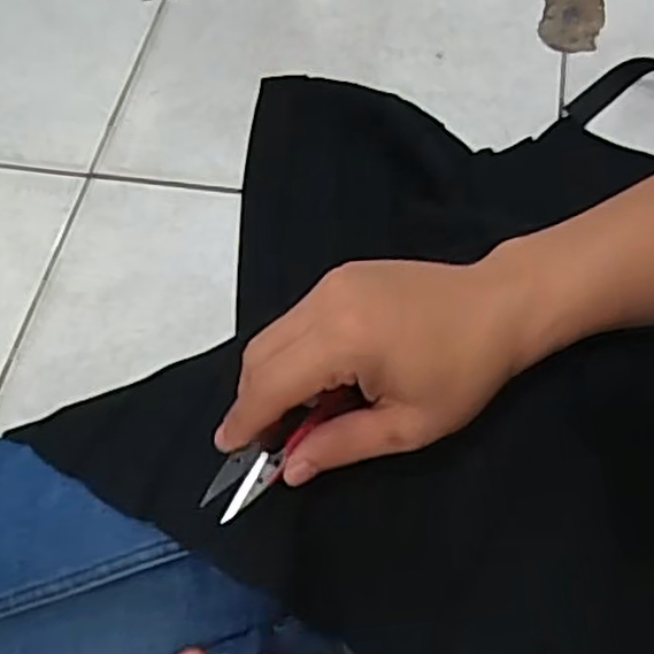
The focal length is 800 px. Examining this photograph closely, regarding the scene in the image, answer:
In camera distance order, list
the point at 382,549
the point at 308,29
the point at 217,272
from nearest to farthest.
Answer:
1. the point at 382,549
2. the point at 217,272
3. the point at 308,29

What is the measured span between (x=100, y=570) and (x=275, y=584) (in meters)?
0.092

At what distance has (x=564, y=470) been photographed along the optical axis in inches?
15.68

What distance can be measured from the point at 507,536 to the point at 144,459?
0.190m

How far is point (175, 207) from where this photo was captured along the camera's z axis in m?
0.671

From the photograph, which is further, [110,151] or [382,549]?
[110,151]

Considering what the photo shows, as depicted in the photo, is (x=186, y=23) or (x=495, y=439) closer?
(x=495, y=439)

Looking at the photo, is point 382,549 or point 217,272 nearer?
point 382,549

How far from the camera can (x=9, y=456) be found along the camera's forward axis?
460 millimetres

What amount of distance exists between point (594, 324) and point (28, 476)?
0.297 metres

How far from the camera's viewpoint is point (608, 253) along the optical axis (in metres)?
0.348

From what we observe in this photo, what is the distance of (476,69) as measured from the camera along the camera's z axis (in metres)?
0.692

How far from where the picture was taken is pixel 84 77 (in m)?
0.737

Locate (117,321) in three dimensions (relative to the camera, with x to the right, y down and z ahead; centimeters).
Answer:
(-15.5, -0.8, 62.8)

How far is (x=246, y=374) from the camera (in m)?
0.347

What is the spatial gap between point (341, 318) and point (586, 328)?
11.7 centimetres

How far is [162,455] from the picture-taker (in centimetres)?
44.1

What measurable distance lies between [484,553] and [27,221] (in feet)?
1.537

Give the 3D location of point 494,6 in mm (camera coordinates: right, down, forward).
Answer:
(162, -309, 729)

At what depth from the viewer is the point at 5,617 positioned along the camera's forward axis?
43.9 cm

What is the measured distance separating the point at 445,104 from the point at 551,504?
0.406m

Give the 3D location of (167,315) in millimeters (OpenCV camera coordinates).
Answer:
(-118, -12, 626)

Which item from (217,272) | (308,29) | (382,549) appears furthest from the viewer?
(308,29)
